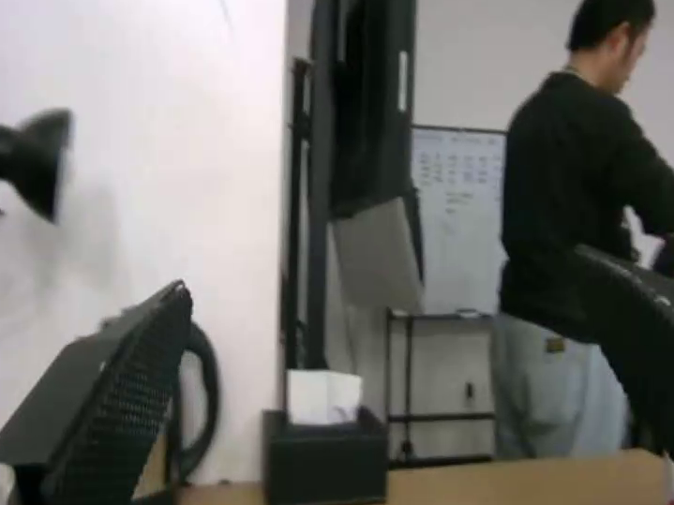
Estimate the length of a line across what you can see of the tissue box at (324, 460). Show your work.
Physical span ~ 20.9 cm
Opposite edges: (263, 462), (388, 458)
Apparent span = sqrt((388 - 263)**2 + (462 - 458)**2) = 125 px
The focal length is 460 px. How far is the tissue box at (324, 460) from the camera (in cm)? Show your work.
Depth = focal length * physical span / apparent span = 460 * 20.9 / 125 = 76.9 cm
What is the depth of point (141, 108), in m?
0.784
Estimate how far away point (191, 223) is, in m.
0.804
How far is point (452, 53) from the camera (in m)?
3.071
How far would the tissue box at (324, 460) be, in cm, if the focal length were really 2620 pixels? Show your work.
Depth = focal length * physical span / apparent span = 2620 * 20.9 / 125 = 438.1 cm
